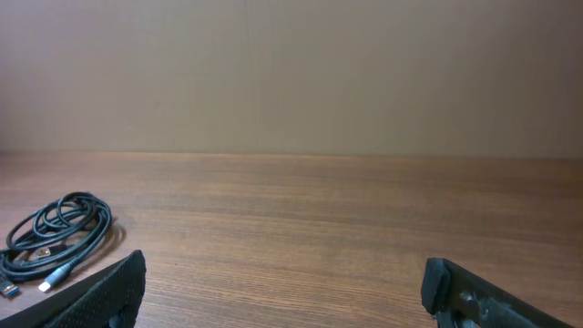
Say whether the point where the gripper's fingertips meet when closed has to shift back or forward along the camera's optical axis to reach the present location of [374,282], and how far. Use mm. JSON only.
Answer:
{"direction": "forward", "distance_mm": 223}

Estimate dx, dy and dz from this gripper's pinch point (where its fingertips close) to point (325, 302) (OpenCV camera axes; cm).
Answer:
(3.8, 10.7, 20.5)

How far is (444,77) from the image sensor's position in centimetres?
52.4

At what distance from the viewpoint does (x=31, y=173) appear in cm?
65.7

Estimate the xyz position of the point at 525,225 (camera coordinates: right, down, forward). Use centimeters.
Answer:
(31.0, 8.2, 38.3)

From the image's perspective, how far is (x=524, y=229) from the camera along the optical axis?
1.233 ft

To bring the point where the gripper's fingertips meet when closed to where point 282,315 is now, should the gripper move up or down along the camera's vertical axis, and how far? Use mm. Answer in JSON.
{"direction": "down", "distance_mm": 115}

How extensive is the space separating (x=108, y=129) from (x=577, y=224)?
0.902 m

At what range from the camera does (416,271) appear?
0.327 m

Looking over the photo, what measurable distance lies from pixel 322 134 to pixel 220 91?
0.233 meters

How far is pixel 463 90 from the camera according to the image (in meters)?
0.528

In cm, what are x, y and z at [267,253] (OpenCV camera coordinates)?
(-2.7, 11.3, 37.0)

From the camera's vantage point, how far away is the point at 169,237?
41.3cm

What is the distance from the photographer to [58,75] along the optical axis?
0.685 metres

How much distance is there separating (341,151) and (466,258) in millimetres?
333

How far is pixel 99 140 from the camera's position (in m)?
0.745

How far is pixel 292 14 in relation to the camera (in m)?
0.528

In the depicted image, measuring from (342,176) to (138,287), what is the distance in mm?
472

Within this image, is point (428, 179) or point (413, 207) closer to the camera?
point (413, 207)

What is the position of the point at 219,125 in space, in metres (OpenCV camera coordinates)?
(-0.153, -0.085, 0.658)

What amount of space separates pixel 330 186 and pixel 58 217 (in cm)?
42.2

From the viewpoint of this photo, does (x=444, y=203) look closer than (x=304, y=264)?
No

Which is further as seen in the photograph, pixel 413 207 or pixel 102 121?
pixel 102 121

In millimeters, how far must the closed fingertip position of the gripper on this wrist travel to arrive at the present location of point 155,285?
303

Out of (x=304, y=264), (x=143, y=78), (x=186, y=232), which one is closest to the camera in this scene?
(x=304, y=264)

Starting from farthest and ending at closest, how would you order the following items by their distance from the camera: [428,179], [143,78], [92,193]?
[143,78], [92,193], [428,179]

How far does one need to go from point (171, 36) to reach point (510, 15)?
1.978 feet
